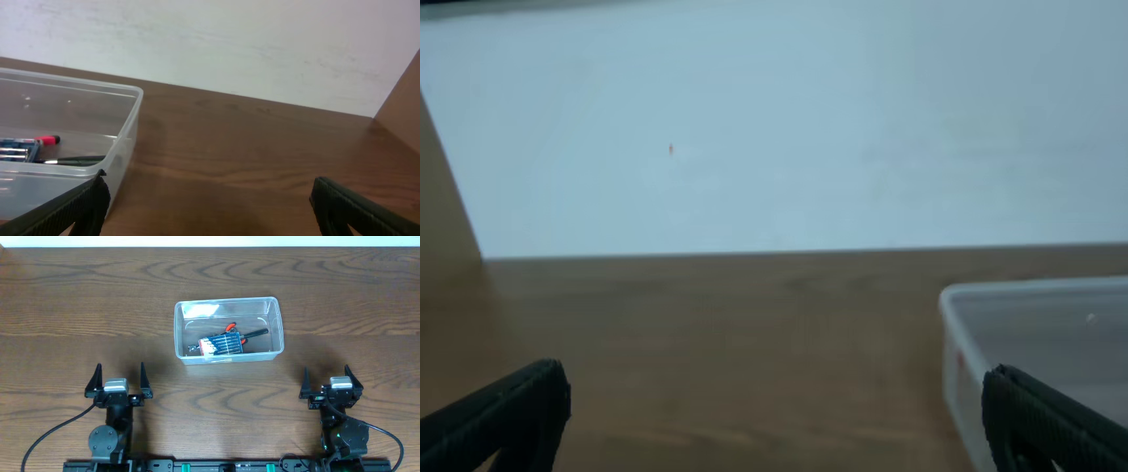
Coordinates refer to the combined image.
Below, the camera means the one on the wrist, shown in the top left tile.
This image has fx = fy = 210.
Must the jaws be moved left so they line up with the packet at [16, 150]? Yes
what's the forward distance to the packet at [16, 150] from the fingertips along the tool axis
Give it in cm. ~16.0 cm
